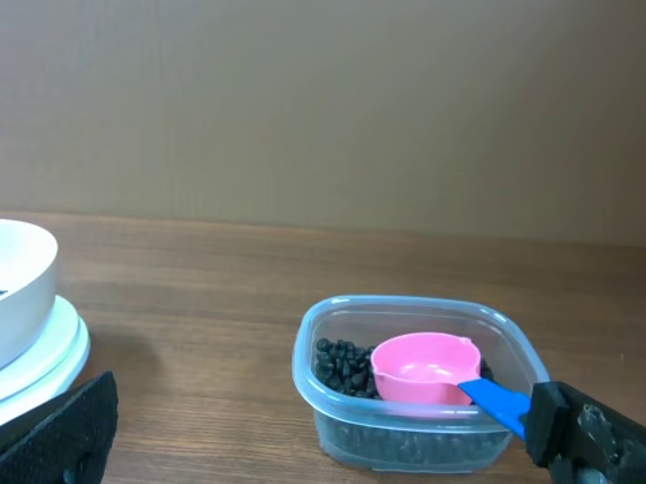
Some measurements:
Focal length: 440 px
Give the range difference of the point at (146, 383) relative to the point at (532, 437). Round it.
Answer:
Around 25cm, I think.
Need the camera-distance difference: the point at (443, 139) minus the point at (59, 442). Round it.
Answer:
About 50cm.
What's the range from the camera to the point at (482, 129)? Round it.
Answer:
About 57cm.
what depth is the point at (478, 191) at
Round it.
Answer:
About 61cm.
Estimate the distance from the camera to the point at (170, 98). Round it.
Answer:
It's roughly 57cm from the lens.
Can you measure the point at (482, 129) to the point at (170, 98)? Round it.
Answer:
My estimate is 41cm.
